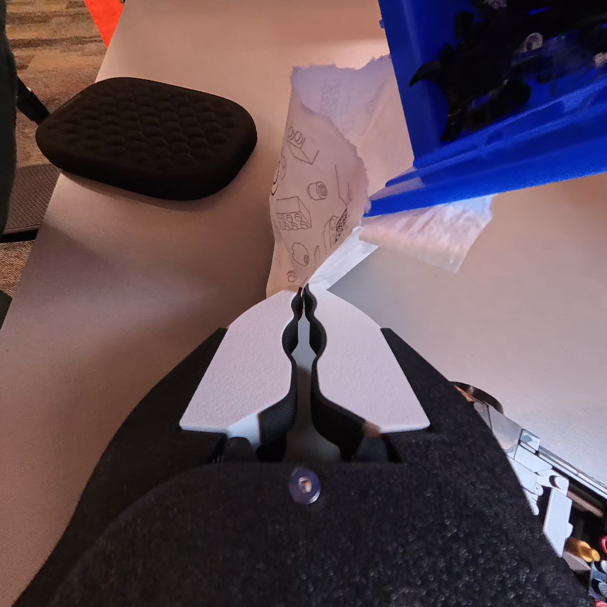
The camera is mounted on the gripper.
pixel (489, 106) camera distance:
0.082 metres.
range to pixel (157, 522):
0.045 metres.
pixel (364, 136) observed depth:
0.109 metres.
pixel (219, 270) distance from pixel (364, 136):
0.124 metres.
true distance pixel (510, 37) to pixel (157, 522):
0.149 metres.
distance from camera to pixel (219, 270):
0.186 metres.
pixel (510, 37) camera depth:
0.077 metres.
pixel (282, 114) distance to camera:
0.268 metres.
